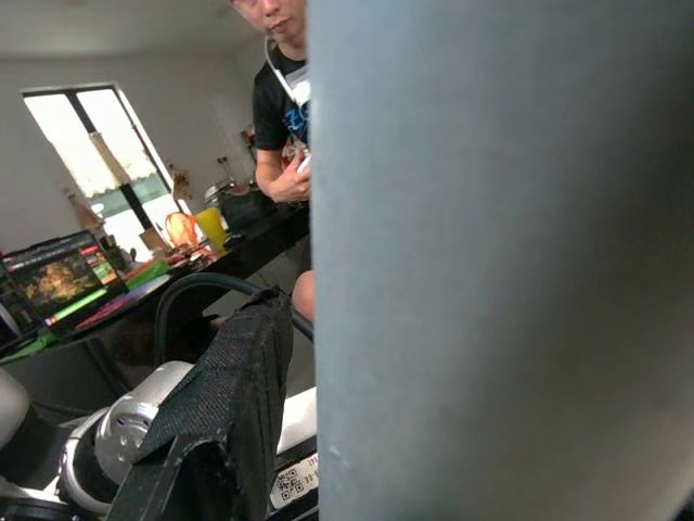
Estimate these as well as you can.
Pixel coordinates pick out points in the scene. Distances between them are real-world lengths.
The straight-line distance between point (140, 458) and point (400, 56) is 0.06 m.
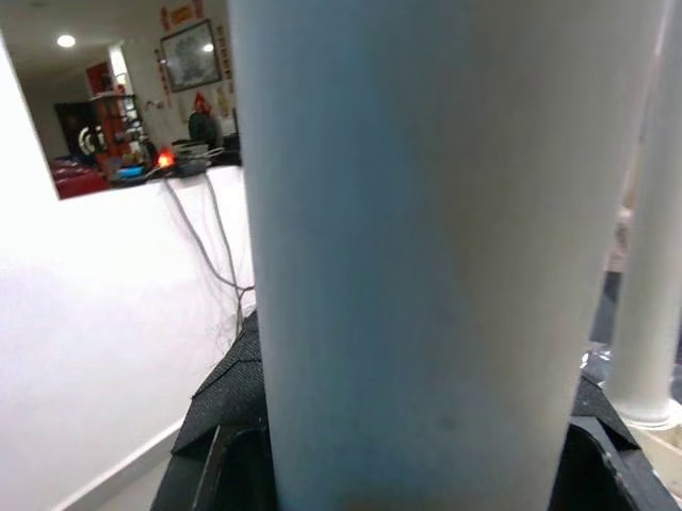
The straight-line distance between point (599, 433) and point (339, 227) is 0.05 m.
